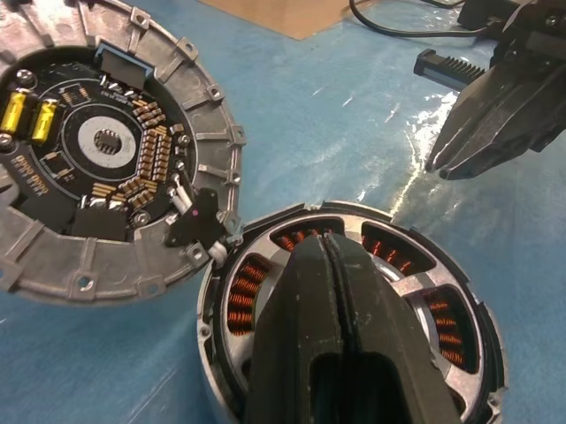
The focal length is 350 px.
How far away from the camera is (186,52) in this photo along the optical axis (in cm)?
11.6

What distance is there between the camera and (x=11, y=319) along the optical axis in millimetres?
118

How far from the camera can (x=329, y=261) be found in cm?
7.9

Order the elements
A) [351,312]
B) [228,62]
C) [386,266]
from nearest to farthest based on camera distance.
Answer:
1. [351,312]
2. [386,266]
3. [228,62]

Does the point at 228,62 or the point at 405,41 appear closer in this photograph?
the point at 228,62

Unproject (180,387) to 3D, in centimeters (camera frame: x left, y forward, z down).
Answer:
(3.4, 11.2, 5.6)

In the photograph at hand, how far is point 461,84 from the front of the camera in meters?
0.178

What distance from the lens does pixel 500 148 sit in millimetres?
123

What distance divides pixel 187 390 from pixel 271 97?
201 millimetres

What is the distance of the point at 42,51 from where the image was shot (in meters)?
0.089

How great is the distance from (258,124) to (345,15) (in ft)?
0.884

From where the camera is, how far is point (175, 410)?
4.22 inches

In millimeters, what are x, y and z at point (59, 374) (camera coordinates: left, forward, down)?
(72, 109, 51)

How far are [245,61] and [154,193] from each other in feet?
0.705

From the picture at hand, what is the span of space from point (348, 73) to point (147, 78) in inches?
8.91

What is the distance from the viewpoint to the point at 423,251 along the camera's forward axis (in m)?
0.125

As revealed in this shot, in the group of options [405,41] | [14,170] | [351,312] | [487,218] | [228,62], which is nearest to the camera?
[351,312]

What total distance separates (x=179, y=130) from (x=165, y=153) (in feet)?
0.033

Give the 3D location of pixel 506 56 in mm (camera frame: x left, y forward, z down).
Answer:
(-96, 148, -69)

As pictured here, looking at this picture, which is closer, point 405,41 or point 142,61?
point 142,61

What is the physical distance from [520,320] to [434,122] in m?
0.165

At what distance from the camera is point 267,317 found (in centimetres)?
7.0
